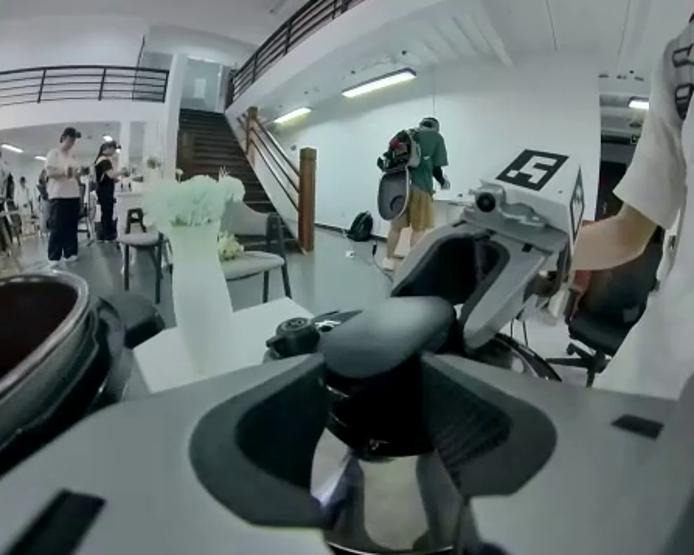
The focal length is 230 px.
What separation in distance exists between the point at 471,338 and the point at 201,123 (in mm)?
5742

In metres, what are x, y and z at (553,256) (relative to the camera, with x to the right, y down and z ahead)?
(0.156, -0.011, 0.140)

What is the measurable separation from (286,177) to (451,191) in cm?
225.4

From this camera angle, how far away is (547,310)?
194.5 cm

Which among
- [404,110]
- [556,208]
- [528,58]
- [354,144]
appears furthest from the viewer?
[354,144]

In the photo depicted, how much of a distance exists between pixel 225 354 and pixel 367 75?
3858 millimetres

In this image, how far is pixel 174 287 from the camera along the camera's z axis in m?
0.31

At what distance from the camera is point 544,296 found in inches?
6.74

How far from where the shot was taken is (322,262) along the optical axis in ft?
8.68

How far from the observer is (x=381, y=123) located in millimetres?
3070

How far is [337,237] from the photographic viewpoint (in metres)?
3.88

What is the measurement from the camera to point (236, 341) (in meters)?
0.39

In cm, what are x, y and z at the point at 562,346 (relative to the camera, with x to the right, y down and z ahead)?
(170.3, 62.5, 144.1)

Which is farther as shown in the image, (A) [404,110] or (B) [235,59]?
(B) [235,59]

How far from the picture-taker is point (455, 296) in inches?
8.74

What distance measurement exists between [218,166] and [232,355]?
12.981 ft

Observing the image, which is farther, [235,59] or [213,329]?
[235,59]
